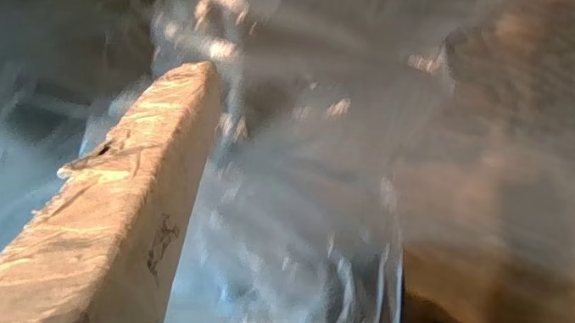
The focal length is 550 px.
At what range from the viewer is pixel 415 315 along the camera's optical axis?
0.67m

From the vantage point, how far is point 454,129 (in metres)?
0.50

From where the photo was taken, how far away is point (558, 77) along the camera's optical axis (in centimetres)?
41.4

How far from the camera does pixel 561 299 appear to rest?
1.747ft

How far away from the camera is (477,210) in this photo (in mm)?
536

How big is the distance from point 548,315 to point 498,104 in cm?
25.1

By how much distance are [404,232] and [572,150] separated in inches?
8.94

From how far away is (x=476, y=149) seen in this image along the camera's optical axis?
1.638ft

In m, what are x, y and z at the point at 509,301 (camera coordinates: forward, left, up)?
(0.578, -0.241, -0.154)

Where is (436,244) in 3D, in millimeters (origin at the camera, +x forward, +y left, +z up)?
(597, -165, -93)

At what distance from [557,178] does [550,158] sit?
2.1cm

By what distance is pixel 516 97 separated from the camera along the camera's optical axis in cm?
44.6

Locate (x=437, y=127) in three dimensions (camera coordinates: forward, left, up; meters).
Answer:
(0.513, -0.144, 0.032)

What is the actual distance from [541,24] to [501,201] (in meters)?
0.19

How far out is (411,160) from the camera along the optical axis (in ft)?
1.81

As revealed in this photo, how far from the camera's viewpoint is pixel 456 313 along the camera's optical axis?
25.16 inches
